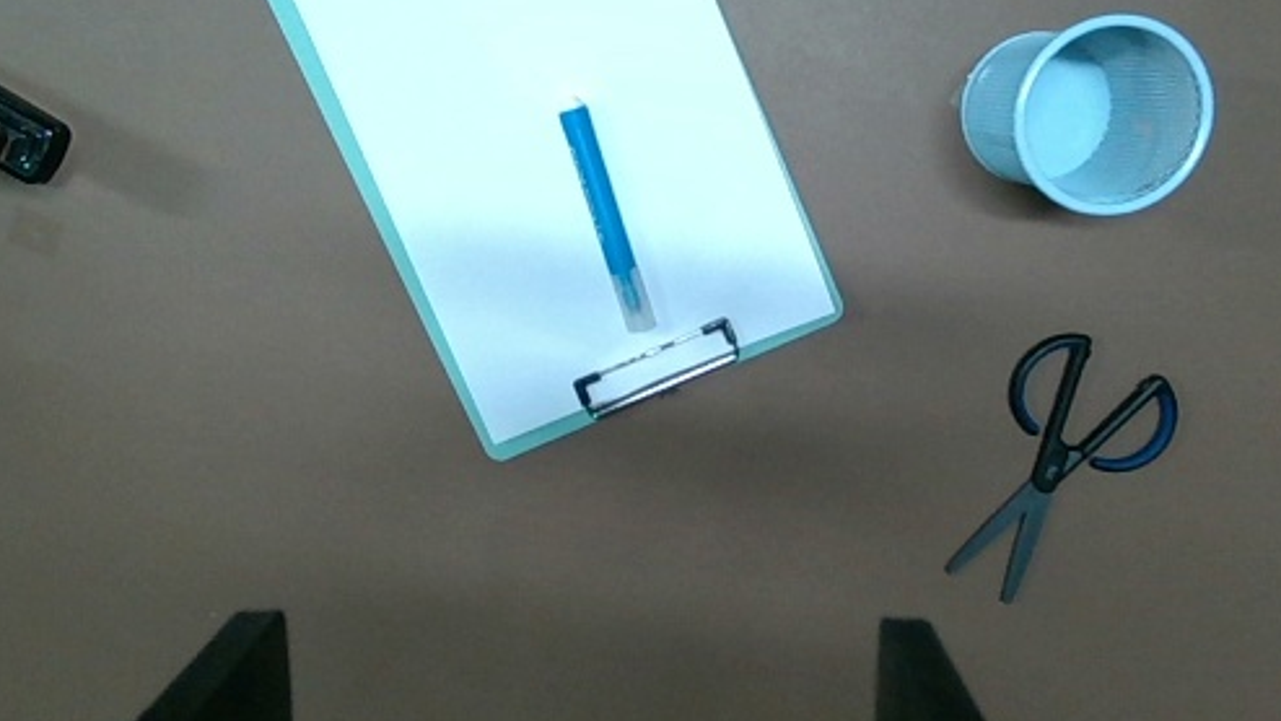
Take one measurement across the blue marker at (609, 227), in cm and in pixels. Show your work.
Physical span ≈ 13.1 cm
Endpoints: (571, 106), (643, 331)
Span in the image = √((643 - 571)² + (331 - 106)²) = 236 px
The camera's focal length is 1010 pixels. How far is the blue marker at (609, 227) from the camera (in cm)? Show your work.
Distance = focal length · physical span / span in the image = 1010 · 13.1 / 236 = 56.1 cm
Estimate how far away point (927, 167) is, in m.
0.550
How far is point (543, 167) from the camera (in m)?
0.554
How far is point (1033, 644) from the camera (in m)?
0.595
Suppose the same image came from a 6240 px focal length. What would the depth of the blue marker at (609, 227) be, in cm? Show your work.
Distance = focal length · physical span / span in the image = 6240 · 13.1 / 236 = 346.4 cm
